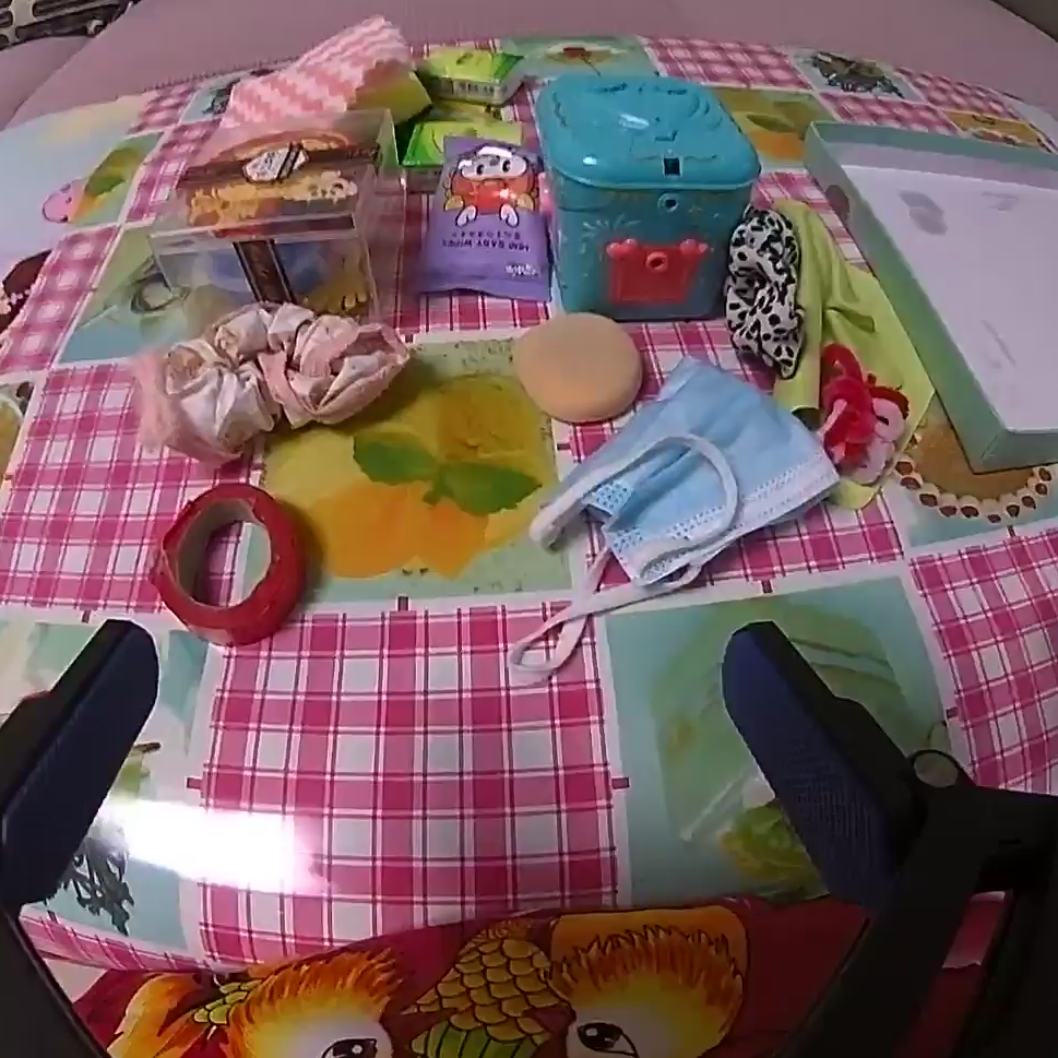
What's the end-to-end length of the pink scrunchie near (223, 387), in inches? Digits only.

3.9

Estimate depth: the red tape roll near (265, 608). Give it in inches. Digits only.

8.0

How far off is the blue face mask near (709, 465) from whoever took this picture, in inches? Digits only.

8.2

